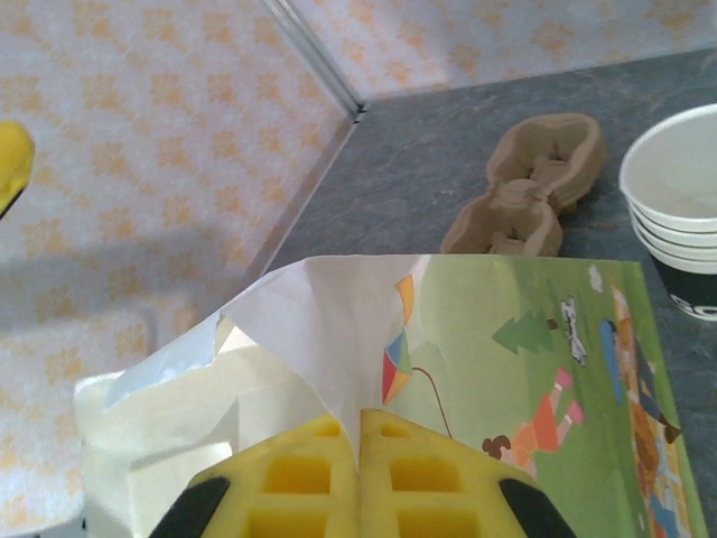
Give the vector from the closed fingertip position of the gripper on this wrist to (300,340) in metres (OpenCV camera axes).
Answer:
(-0.013, -0.020, -0.004)

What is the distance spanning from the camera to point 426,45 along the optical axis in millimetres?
721

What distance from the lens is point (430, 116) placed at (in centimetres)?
73.2

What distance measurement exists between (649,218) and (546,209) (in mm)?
145

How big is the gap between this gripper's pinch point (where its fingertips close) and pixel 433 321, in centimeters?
4.9

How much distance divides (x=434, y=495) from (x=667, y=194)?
319 millimetres

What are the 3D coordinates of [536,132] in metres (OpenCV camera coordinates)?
(0.193, -0.148, 0.486)

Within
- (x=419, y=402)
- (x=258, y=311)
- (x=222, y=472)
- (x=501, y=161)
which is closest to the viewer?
(x=222, y=472)

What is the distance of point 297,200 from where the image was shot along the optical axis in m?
0.884

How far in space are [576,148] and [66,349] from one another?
722mm

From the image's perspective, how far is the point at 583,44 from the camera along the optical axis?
1.929 feet

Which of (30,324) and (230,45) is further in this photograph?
(230,45)

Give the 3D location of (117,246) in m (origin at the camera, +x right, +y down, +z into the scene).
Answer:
(-0.377, -0.030, 0.667)

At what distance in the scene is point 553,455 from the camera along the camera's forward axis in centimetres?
15.6

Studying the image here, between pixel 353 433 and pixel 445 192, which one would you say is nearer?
pixel 353 433

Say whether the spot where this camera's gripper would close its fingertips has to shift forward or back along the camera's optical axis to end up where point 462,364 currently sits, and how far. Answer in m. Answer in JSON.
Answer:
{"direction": "forward", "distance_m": 0.044}

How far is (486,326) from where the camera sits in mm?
148

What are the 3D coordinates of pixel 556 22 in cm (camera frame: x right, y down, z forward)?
(25.9, -32.4, 58.1)

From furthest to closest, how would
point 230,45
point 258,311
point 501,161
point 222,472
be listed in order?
point 230,45, point 501,161, point 258,311, point 222,472

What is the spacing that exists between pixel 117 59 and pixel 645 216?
27.53 inches

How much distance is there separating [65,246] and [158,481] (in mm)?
598

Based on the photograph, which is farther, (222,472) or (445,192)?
(445,192)

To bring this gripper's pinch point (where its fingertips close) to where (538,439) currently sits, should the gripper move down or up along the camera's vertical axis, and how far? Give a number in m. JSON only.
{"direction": "down", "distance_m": 0.026}

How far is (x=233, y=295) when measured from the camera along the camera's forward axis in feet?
2.682

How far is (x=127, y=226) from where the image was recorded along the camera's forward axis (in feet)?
2.210

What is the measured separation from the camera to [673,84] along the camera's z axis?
1.607ft

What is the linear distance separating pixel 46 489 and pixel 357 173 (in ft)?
2.248
